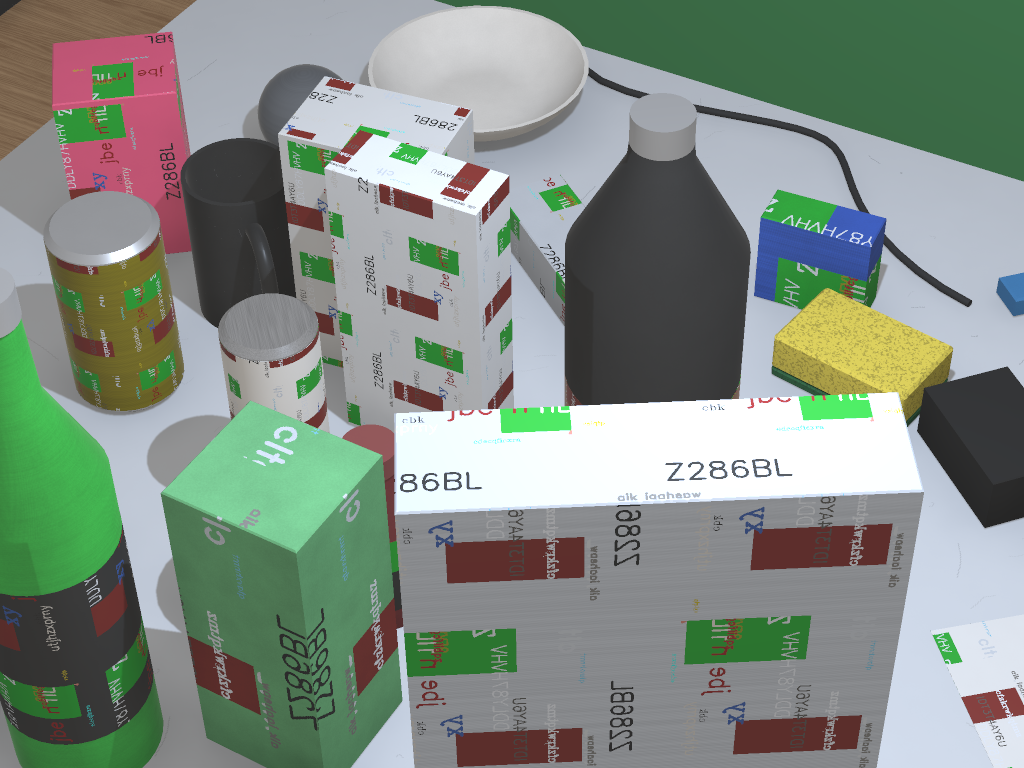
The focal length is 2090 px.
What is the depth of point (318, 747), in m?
1.015
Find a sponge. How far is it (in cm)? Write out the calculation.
Location: (858, 353)
Edges: (786, 325), (923, 389)
Size in pixels = √((923 − 786)² + (389 − 325)²) = 151 px
True size ≈ 9.1 cm
Depth = focal length × true size / size in pixels = 2090 × 9.1 / 151 = 126.0 cm
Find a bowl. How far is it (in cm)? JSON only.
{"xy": [485, 66], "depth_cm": 149.8}
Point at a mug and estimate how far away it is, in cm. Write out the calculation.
Location: (237, 232)
Edges: (190, 238), (287, 223)
Size in pixels = √((287 − 190)² + (238 − 223)²) = 98 px
True size ≈ 6.0 cm
Depth = focal length × true size / size in pixels = 2090 × 6.0 / 98 = 128.0 cm
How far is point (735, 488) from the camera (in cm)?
80.6
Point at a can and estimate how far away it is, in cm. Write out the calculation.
Location: (115, 300)
Edges: (94, 192), (137, 410)
Size in pixels = √((137 − 94)² + (410 − 192)²) = 222 px
True size ≈ 13.3 cm
Depth = focal length × true size / size in pixels = 2090 × 13.3 / 222 = 125.2 cm
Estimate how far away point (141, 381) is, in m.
1.230
